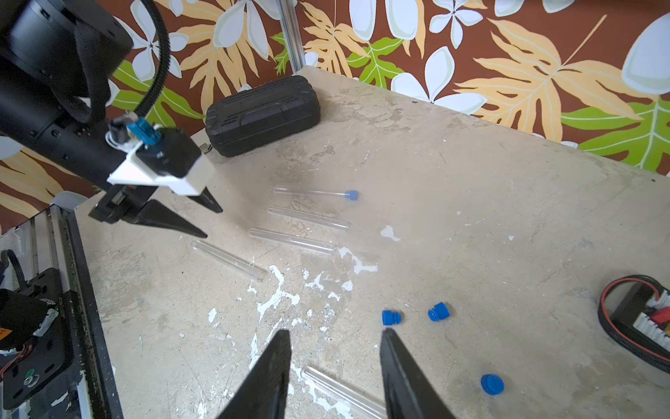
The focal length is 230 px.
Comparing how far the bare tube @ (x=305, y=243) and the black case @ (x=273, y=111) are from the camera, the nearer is the bare tube.
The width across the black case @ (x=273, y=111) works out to 13.2 cm.
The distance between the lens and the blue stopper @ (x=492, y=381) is 22.7 cm.
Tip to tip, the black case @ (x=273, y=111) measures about 24.0 cm.
